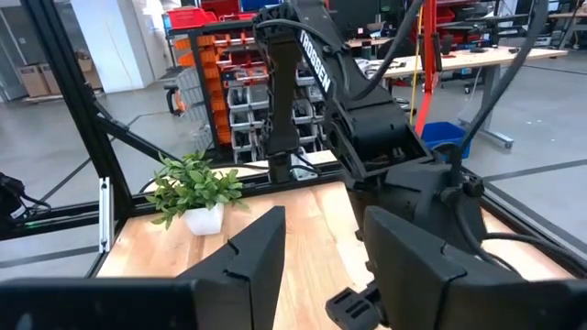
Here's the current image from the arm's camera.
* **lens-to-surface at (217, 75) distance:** 2.31 metres
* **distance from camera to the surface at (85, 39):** 4.86 metres
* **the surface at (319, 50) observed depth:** 0.32 metres
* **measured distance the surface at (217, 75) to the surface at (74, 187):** 1.56 metres
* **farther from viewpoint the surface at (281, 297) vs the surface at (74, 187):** The surface at (74, 187)
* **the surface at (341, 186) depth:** 0.68 metres
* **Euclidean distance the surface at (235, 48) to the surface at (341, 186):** 1.81 metres
